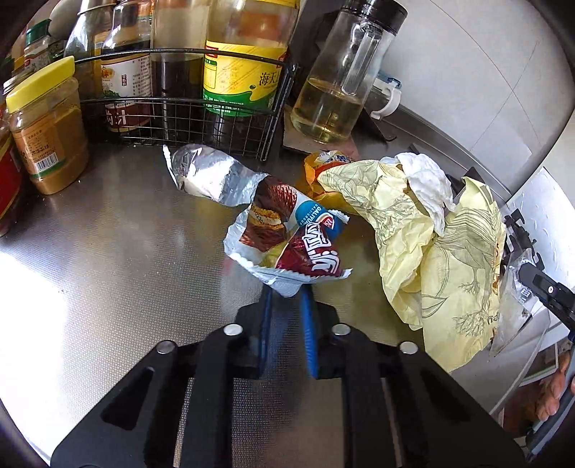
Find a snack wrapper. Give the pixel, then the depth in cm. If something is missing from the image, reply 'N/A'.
(283, 234), 11.1cm
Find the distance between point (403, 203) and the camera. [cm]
12.3cm
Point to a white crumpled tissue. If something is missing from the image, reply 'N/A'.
(427, 179)
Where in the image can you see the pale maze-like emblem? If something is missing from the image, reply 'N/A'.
N/A
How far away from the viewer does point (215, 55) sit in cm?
11.9cm
